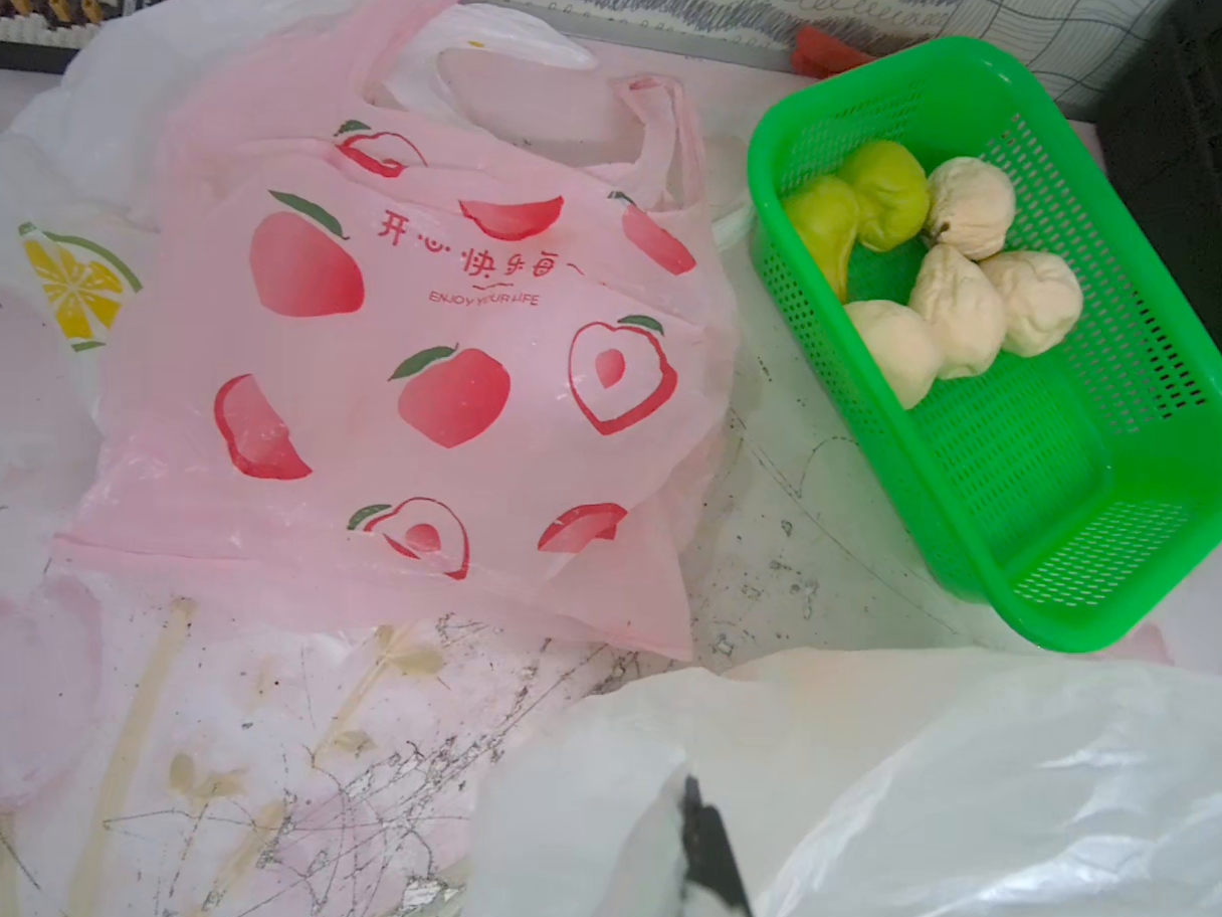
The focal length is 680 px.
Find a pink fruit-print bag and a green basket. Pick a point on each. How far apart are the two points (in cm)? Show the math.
Pink fruit-print bag: at (421, 362), depth ≈ 35.1 cm
Green basket: at (1071, 471), depth ≈ 54.1 cm
Difference in the image plane ≈ 44.9 cm
Depth difference = 54.1 − 35.1 = 19.0 cm
Straight-line distance = √(difference in the image plane² + depth difference²) = √(44.9² + 19.0²) = 48.8 cm
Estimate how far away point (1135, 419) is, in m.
0.53
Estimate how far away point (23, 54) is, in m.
0.40
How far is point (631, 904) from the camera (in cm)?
7.6
